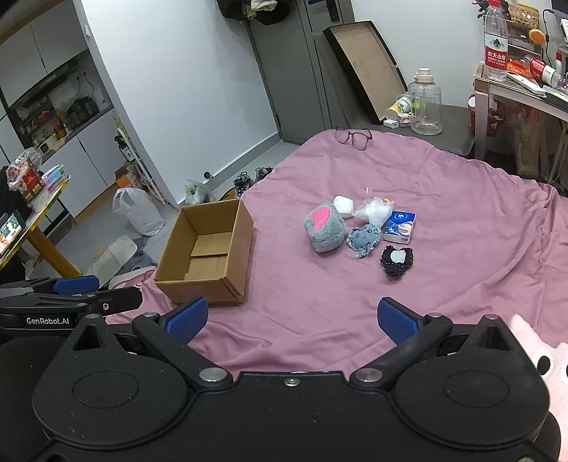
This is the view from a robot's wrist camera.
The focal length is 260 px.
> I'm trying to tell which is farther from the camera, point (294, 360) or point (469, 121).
Point (469, 121).
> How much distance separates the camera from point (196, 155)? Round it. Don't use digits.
One hundred fifty-three centimetres.
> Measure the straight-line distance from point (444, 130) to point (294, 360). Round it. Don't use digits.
Eighty-seven centimetres.
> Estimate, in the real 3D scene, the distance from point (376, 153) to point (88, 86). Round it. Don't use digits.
Two hundred ninety-six centimetres.
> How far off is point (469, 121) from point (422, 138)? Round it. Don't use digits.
Twenty-seven centimetres.
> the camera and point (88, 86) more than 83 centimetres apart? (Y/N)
Y.
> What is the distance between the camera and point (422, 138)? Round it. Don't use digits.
Seventy-seven centimetres.
